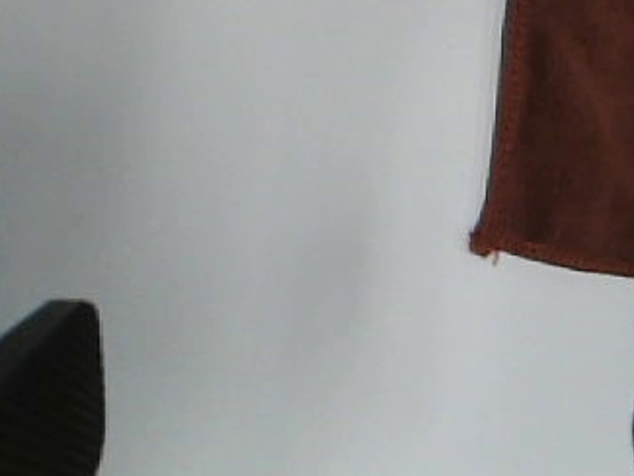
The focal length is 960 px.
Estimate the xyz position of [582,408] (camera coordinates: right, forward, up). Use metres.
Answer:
(0.076, 0.279, -0.048)

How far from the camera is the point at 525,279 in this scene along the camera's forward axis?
0.269 meters

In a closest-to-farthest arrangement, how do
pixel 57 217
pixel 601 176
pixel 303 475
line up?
pixel 57 217
pixel 303 475
pixel 601 176

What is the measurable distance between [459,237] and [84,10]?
0.370ft

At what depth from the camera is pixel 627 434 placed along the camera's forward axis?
0.286 meters

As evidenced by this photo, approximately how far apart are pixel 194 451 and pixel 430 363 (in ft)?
0.213

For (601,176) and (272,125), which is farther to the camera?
(601,176)

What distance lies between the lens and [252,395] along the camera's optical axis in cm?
23.9

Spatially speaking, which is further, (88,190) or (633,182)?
(633,182)

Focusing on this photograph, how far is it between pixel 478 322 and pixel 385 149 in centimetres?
5.5

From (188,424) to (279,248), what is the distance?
0.045m

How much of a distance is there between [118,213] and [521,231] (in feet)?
0.364

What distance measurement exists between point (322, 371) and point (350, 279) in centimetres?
2.3

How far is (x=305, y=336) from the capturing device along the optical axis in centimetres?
24.3

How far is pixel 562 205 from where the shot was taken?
10.69 inches

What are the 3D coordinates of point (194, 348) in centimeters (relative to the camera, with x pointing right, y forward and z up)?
(-2.8, 23.2, -2.5)

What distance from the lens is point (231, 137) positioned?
0.764ft

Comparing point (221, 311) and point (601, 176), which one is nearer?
point (221, 311)

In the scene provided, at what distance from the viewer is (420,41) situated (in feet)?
0.826

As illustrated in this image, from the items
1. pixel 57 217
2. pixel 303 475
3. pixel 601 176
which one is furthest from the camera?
pixel 601 176

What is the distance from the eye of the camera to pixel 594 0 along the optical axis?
0.273 m

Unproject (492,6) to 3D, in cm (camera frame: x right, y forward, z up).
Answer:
(4.9, 26.0, 6.4)

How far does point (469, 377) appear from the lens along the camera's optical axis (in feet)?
0.864
